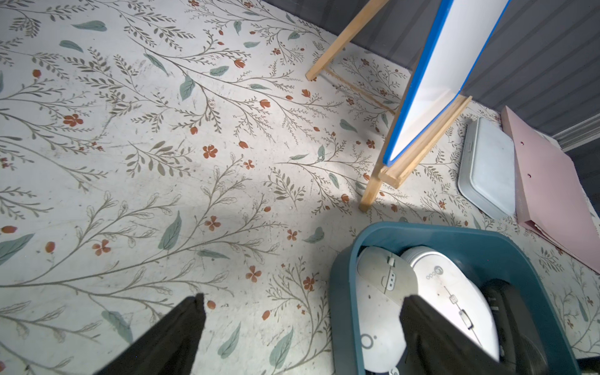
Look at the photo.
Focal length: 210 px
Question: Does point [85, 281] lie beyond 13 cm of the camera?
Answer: yes

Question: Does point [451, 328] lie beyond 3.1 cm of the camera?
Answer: yes

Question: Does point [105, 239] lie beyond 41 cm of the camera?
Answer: no

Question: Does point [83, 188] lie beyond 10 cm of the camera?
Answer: yes

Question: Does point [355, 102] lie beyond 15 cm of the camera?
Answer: yes

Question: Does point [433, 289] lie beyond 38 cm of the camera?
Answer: no

